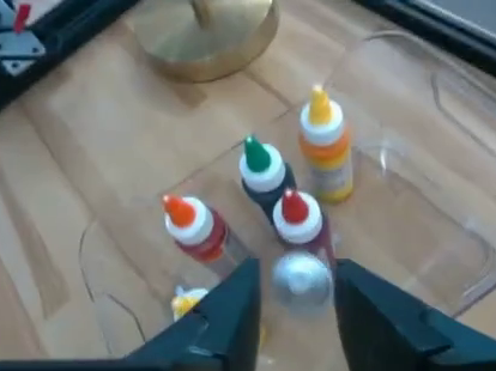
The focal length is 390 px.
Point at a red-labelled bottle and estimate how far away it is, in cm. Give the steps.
Pixel: (204, 237)
Opposite edges: (182, 250), (218, 214)
Size in pixels = √((218 − 182)² + (250 − 214)²) = 51 px
True size ≈ 3.2 cm
Depth = focal length × true size / size in pixels = 390 × 3.2 / 51 = 24.5 cm
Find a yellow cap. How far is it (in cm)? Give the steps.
Pixel: (321, 114)
Opposite edges: (320, 85), (320, 125)
Size in pixels = 125 − 85 = 40 px
True size ≈ 2.4 cm
Depth = focal length × true size / size in pixels = 390 × 2.4 / 40 = 23.4 cm
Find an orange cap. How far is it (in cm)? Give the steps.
Pixel: (180, 210)
Opposite edges: (179, 196), (179, 226)
Size in pixels = 226 − 196 = 30 px
True size ≈ 1.8 cm
Depth = focal length × true size / size in pixels = 390 × 1.8 / 30 = 23.4 cm
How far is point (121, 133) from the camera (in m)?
0.416
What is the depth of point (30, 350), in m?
0.335
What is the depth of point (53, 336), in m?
0.336
